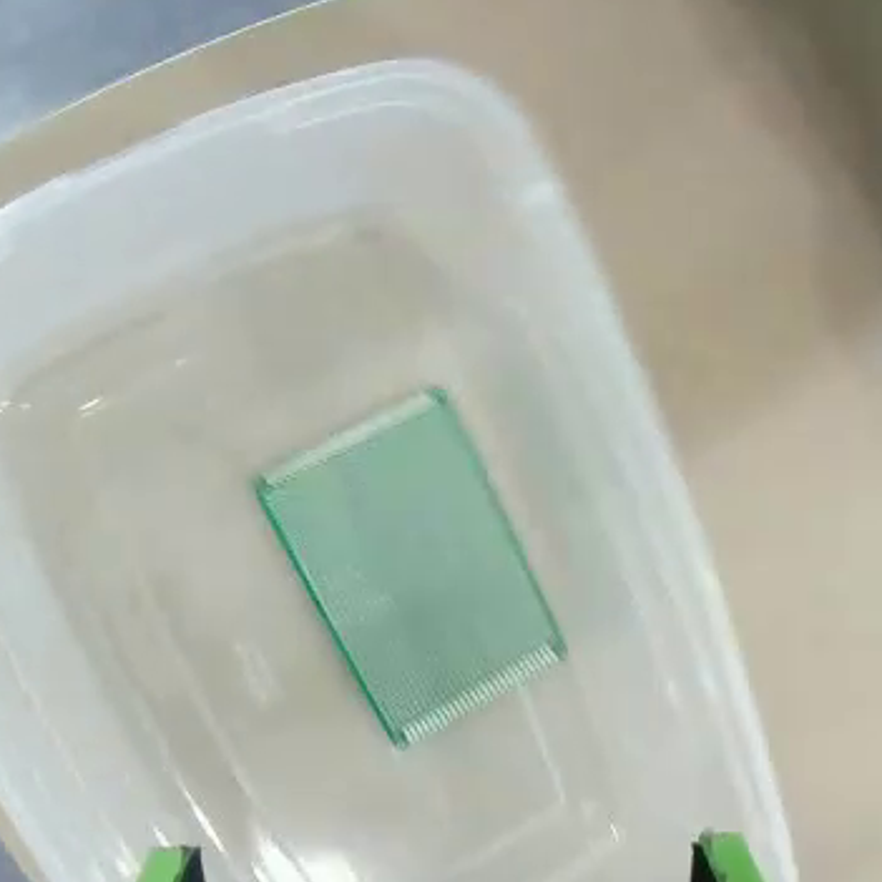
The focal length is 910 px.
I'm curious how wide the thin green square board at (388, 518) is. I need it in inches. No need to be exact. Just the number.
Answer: 3
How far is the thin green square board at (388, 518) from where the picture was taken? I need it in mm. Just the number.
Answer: 337
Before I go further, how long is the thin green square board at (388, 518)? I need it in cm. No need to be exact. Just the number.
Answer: 12
